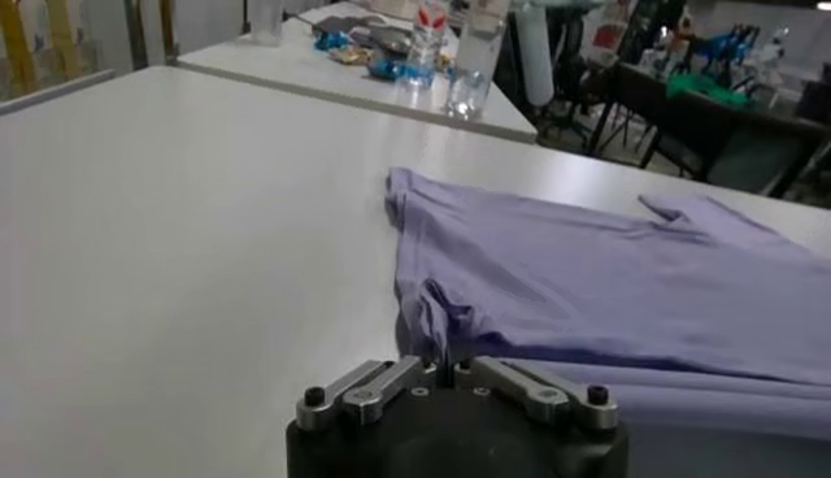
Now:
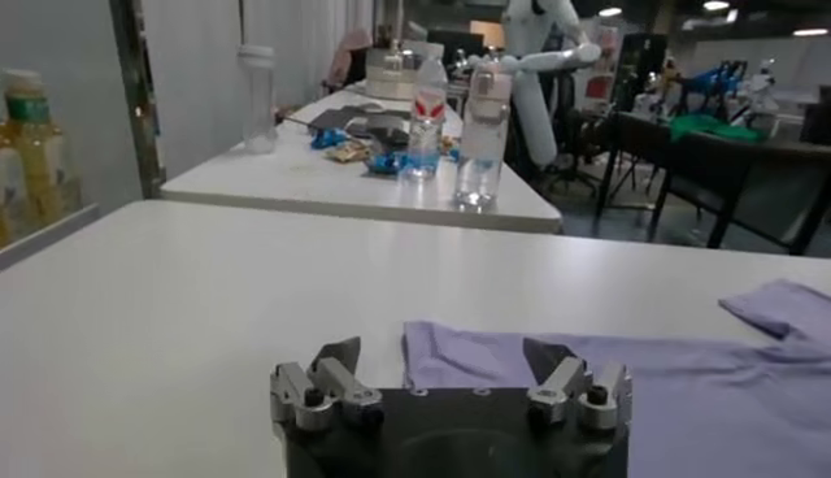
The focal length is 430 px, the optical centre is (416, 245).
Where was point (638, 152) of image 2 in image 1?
[633, 106]
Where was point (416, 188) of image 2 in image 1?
[411, 94]
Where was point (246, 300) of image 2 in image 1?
[262, 149]
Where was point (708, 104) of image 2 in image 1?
[711, 67]
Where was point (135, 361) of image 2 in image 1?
[179, 172]
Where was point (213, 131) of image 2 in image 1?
[208, 29]
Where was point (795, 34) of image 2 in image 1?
[818, 7]
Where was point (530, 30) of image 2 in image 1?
out of view
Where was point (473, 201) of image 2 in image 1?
[461, 110]
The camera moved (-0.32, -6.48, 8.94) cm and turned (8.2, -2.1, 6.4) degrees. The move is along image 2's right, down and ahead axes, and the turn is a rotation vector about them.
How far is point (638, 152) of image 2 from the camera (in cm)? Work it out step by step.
Match in image 1: (633, 106)
Lens distortion: small
Corrected for the turn = (633, 106) rotated by (-8.2, 2.1, -6.4) degrees = (631, 146)
Shift in x = 631 - 638 = -7 px, too small to triangulate
Depth by eye ≈ 265.5 cm
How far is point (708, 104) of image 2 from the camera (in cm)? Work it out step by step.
Match in image 1: (711, 67)
Lens distortion: small
Corrected for the turn = (711, 67) rotated by (-8.2, 2.1, -6.4) degrees = (700, 101)
Shift in x = 700 - 708 = -8 px, too small to triangulate
Depth by eye ≈ 541.9 cm
